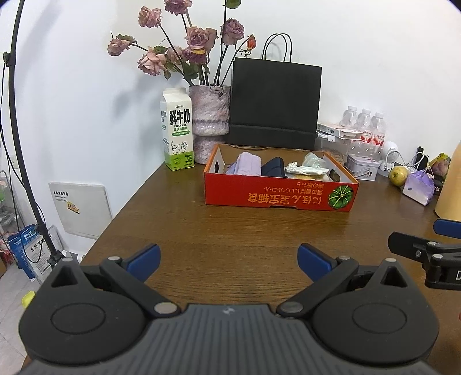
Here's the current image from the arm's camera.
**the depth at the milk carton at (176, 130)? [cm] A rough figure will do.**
around 55 centimeters

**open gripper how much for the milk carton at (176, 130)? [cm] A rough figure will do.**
around 9 centimeters

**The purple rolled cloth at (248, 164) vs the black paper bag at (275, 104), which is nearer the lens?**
the purple rolled cloth

